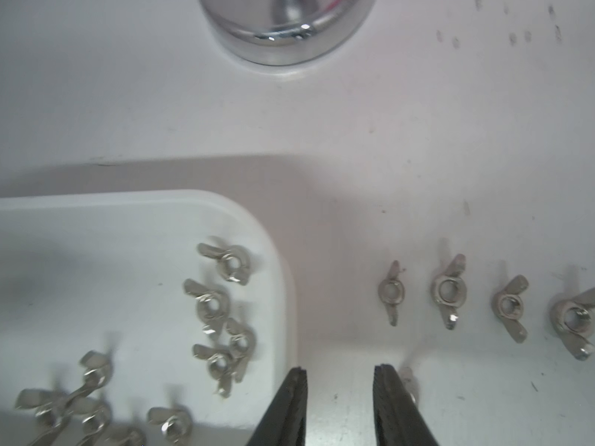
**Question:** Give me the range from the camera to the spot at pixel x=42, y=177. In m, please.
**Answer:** 0.214

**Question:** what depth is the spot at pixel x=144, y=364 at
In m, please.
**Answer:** 0.165

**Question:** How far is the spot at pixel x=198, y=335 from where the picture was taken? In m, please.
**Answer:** 0.161

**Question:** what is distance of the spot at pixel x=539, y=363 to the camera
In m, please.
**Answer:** 0.131

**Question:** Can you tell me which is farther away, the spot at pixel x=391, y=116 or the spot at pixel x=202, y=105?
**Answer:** spot at pixel x=202, y=105

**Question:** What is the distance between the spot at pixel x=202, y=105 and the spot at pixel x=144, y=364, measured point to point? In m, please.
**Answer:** 0.175

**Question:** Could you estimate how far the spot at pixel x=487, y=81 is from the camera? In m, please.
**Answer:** 0.169

